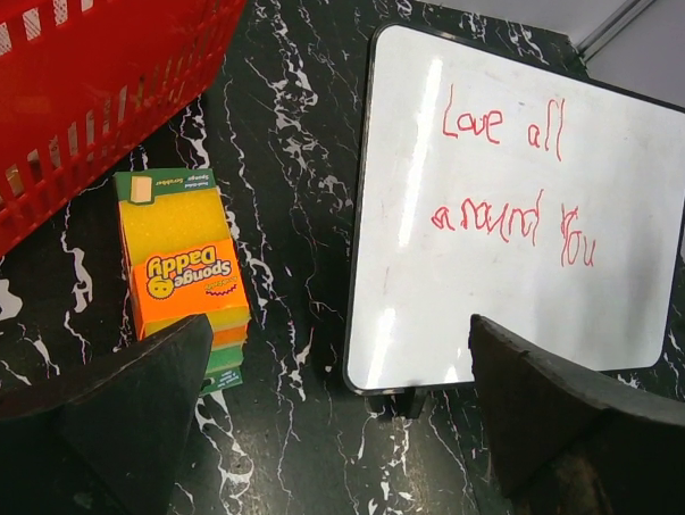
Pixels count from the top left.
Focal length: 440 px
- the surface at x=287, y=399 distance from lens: 365 millimetres
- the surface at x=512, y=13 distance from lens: 750 millimetres
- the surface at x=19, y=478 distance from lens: 62 millimetres
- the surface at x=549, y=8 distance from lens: 761 millimetres
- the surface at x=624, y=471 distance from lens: 66 millimetres
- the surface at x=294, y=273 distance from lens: 414 millimetres
